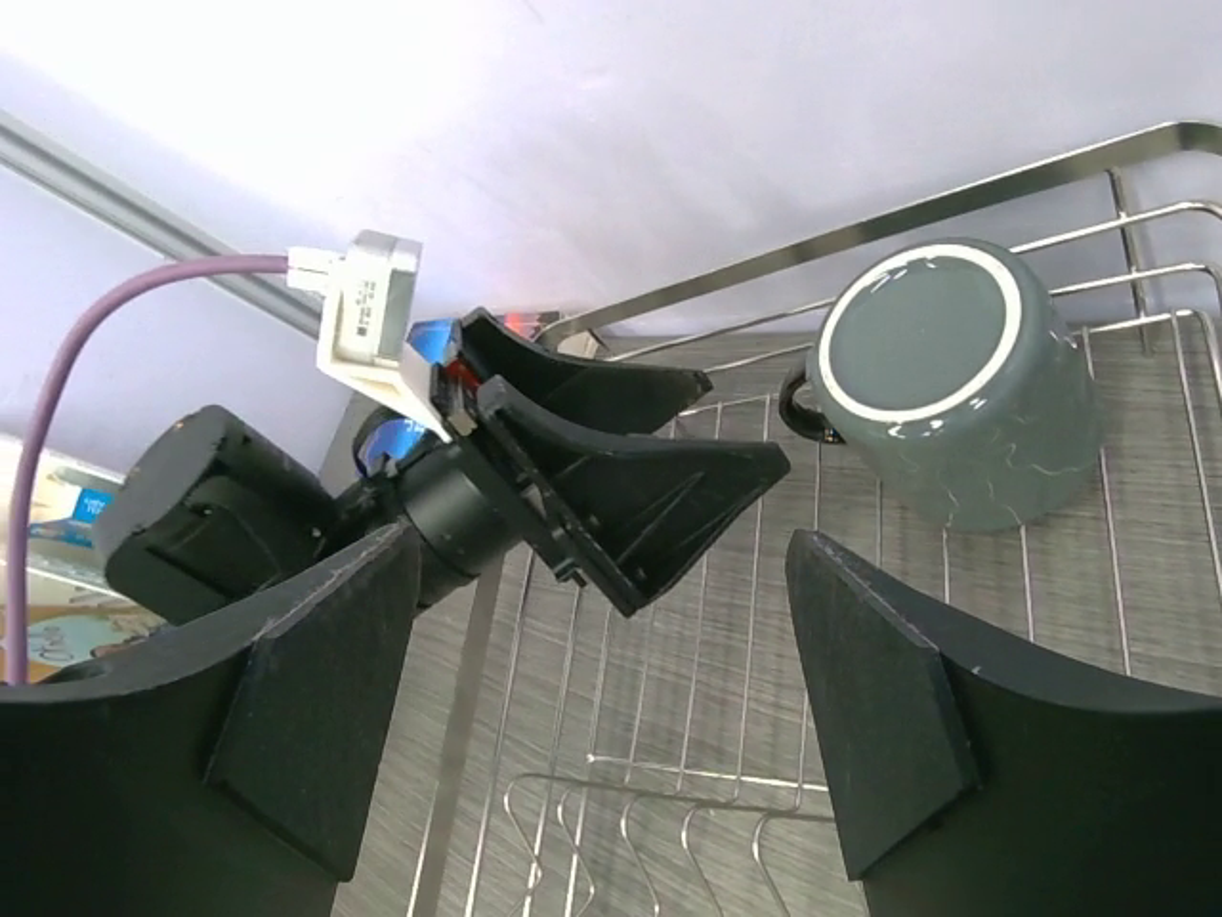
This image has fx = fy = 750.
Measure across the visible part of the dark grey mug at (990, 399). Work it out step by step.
Physical span ≈ 12.0 cm
Edge pixels: (838, 298), (1092, 468)
Span in pixels = √((1092 − 838)² + (468 − 298)²) = 306 px
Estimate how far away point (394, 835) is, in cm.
48.3
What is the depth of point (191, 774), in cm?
7.2
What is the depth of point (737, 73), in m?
0.284
